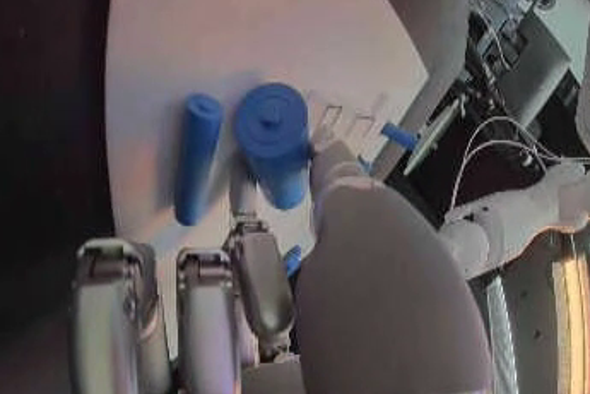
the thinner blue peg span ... 49 millimetres
